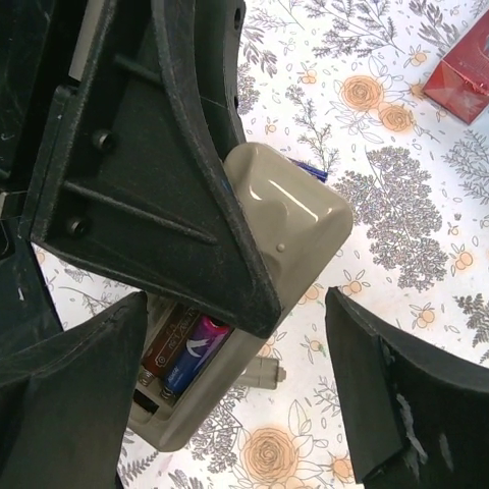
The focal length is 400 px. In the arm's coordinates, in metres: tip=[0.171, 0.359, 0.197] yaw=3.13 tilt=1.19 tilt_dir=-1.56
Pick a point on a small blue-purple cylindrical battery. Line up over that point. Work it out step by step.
Small blue-purple cylindrical battery: at (209, 335)
Going straight down, the gripper lands at: (236, 300)
Error right in the image ≈ -0.009 m
Error up in the image ≈ -0.013 m
Image right, in the arm's axes = (cos(yaw), sin(yaw)) = (cos(3.13), sin(3.13)) = (-1.000, 0.012)
Image up, in the arm's axes = (-sin(yaw), cos(yaw)) = (-0.012, -1.000)
Move = error right * image right + error up * image up = -0.009 * (-1.000, 0.012) + (-0.013) * (-0.012, -1.000) = (0.009, 0.013) m
New position = tip + move = (0.171, 0.359) + (0.009, 0.013) = (0.180, 0.372) m
Length of the move = sqrt(0.009^2 + 0.013^2) = 0.016 m
Lined up to begin with (within 0.02 m)? 0.016 < 0.02, so yes
